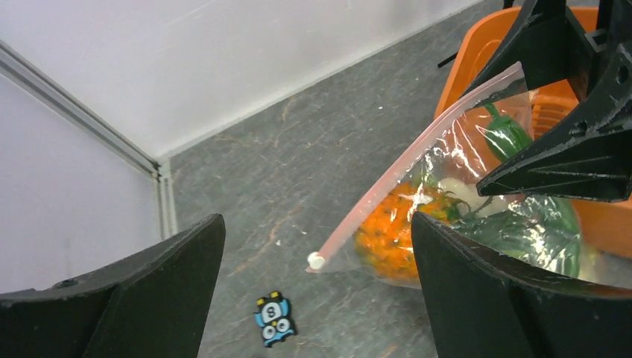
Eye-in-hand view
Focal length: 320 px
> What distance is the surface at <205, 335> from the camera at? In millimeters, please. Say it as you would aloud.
Five hundred five millimetres
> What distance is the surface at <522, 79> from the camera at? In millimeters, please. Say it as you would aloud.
Two hundred fifty millimetres
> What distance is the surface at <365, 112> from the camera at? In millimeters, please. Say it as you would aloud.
Six hundred forty millimetres
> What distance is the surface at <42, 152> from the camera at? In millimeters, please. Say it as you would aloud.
Five hundred millimetres
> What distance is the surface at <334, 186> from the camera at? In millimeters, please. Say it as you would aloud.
Five hundred seventy-five millimetres
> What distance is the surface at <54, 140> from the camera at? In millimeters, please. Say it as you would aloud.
Five hundred thirty-four millimetres
